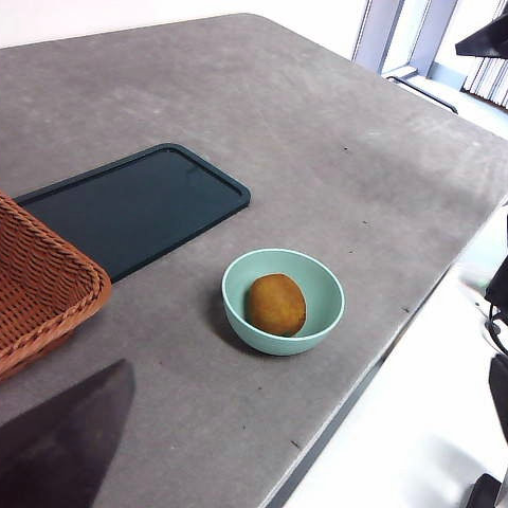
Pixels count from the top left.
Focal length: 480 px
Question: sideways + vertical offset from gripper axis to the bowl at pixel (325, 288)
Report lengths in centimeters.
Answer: Right: 1.1 cm; down: 13.6 cm.

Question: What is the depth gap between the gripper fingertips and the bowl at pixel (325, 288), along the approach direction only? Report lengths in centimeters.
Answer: 35.0 cm.

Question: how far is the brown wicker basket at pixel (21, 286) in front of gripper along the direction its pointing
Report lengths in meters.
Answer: 0.307 m.

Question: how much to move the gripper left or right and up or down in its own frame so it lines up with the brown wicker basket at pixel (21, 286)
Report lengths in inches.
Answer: Left: 10.8 in; down: 4.5 in.

